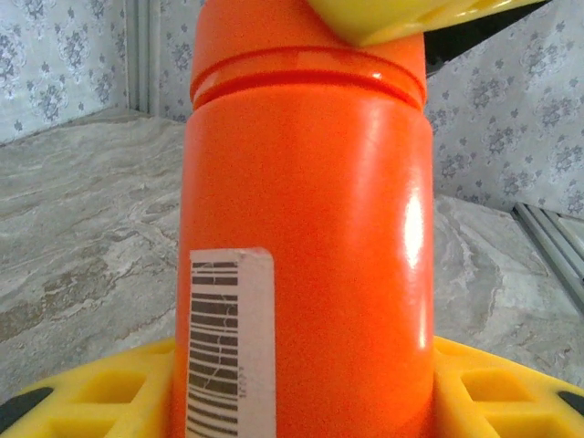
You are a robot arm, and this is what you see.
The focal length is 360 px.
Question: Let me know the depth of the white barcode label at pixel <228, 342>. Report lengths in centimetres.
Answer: 5.8

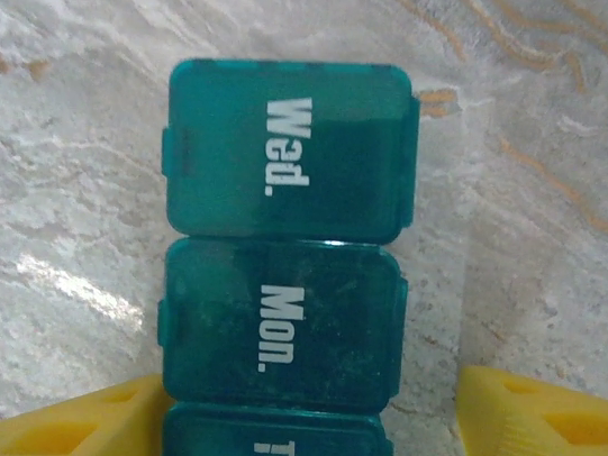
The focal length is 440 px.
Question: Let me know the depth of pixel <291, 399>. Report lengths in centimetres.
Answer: 7.1

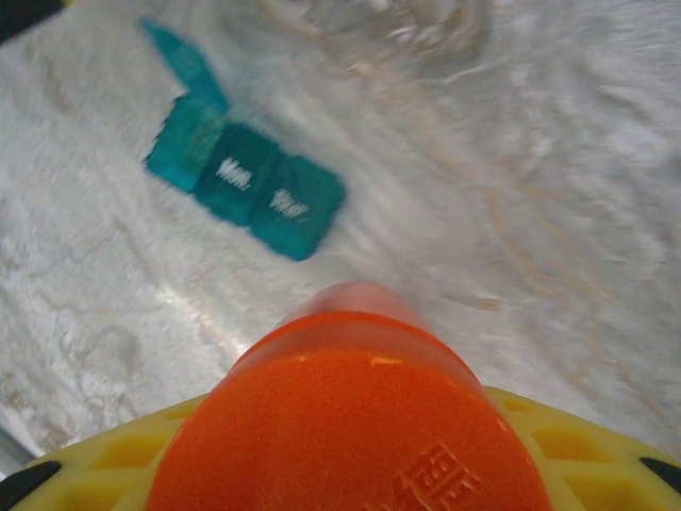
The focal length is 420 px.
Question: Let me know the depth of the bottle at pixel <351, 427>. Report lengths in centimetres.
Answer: 5.2

